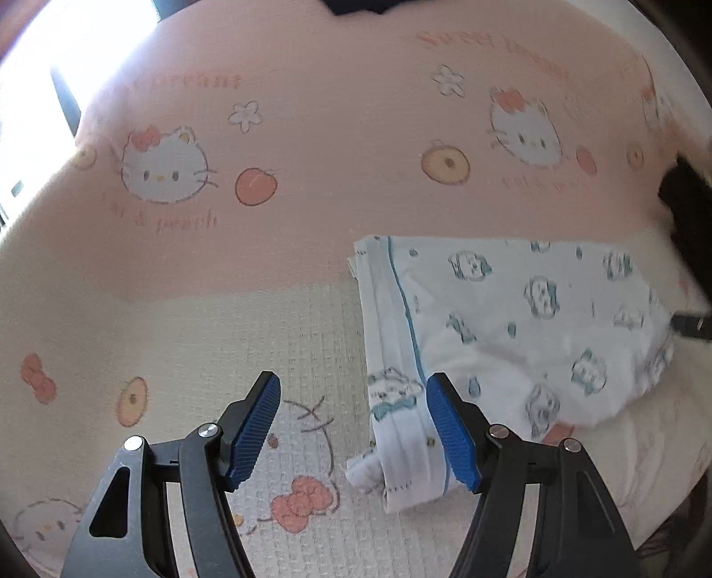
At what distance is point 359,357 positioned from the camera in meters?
0.209

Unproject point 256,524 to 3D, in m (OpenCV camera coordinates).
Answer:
(-0.069, 0.160, 0.139)

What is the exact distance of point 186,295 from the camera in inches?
11.23

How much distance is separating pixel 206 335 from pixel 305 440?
0.146m

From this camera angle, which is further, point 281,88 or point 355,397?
point 281,88

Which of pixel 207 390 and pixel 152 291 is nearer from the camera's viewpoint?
pixel 207 390

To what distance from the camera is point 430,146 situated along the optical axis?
1.017 ft

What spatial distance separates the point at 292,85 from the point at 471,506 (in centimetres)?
49.7

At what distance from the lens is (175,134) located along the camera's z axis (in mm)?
305

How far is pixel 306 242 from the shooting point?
0.299 meters

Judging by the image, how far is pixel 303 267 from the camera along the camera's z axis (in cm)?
27.8

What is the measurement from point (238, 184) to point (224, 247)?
101 millimetres

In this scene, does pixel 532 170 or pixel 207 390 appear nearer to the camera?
pixel 207 390

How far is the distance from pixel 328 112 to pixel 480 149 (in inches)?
8.42

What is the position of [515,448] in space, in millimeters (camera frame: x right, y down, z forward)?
(48, 44, 62)

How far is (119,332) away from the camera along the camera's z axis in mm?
266

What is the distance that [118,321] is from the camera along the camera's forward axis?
0.910 ft
